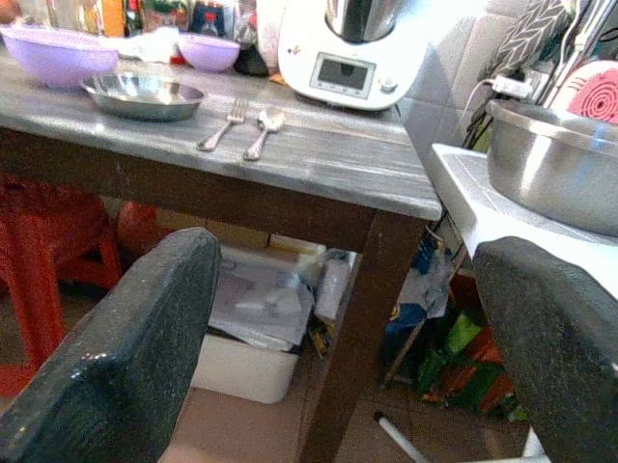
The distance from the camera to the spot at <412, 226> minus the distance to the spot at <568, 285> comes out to four hundred millimetres.
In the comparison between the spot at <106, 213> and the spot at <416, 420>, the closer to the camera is the spot at <106, 213>.
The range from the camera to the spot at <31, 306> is seven hundred seventy-one millimetres.
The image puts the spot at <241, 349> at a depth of nine hundred twenty-four millimetres.
